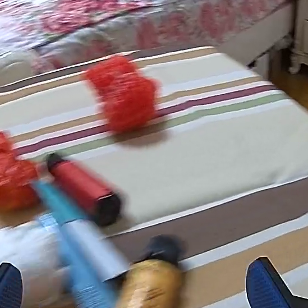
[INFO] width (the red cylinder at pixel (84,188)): 22 mm
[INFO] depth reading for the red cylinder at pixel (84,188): 210 mm
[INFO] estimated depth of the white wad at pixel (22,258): 158 mm
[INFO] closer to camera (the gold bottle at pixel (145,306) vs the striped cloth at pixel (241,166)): the gold bottle
